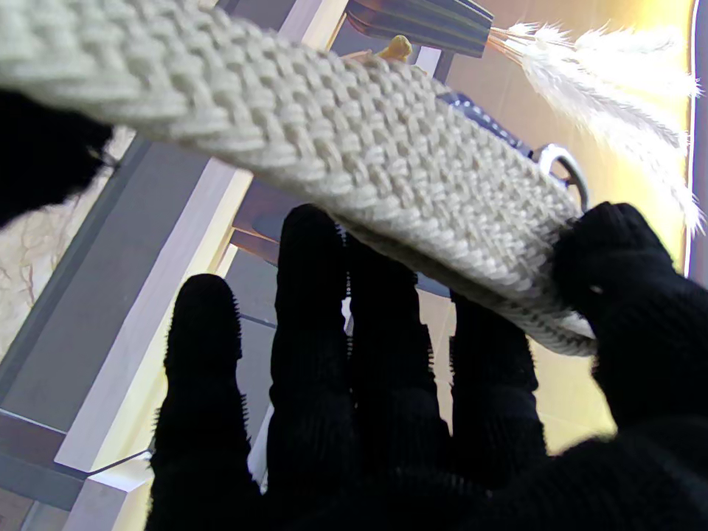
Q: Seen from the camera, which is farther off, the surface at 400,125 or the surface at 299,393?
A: surface at 299,393
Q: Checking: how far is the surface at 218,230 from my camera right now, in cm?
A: 42.9
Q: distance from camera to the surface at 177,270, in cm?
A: 41.6
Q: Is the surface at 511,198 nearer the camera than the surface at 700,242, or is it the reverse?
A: surface at 511,198
